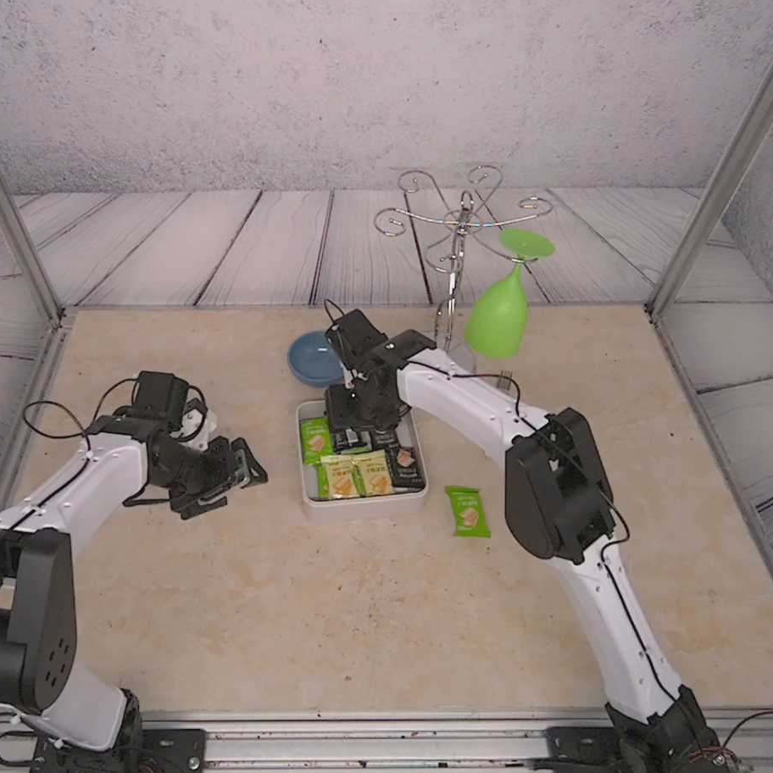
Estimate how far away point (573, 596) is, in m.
0.643
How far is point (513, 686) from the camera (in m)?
0.805
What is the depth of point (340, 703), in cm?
79.3
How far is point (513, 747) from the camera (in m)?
0.766
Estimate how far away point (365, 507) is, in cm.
94.3
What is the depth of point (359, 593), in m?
0.883
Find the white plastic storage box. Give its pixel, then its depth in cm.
(411, 504), 95.5 cm
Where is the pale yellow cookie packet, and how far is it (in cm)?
(371, 470), 97.1 cm
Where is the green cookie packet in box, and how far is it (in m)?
(316, 436), 1.011 m
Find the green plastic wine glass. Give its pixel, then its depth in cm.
(497, 329), 90.5 cm
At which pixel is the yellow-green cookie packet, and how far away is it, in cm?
(342, 482), 95.9 cm
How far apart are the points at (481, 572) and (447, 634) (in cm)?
10.1
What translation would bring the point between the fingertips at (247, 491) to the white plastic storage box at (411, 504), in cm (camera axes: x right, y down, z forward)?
23.8, 3.3, 6.1
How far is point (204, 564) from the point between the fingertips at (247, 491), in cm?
12.7
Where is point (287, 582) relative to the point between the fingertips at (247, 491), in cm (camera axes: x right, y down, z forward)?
5.7, 12.8, -0.1
